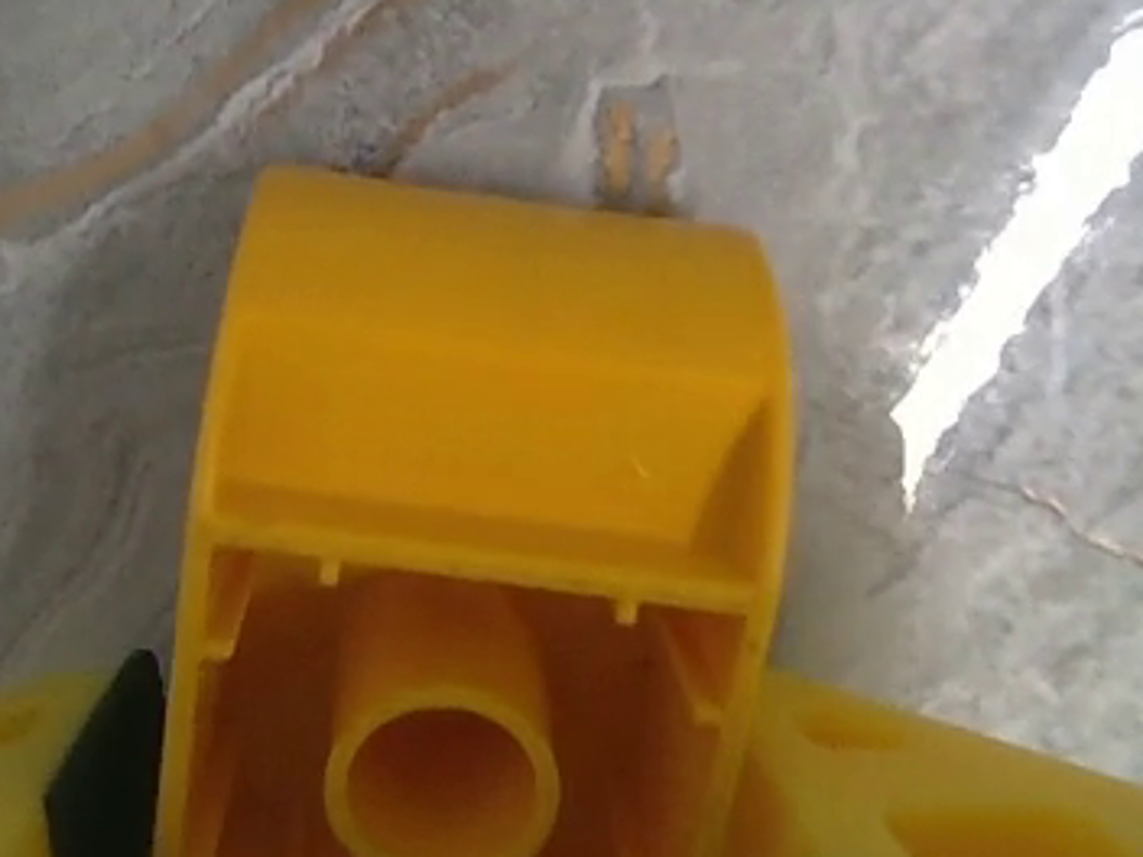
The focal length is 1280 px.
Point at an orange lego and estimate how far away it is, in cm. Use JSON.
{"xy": [488, 514], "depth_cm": 7.2}
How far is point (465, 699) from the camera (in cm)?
7.0
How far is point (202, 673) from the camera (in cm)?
7.2
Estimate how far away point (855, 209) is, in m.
0.086
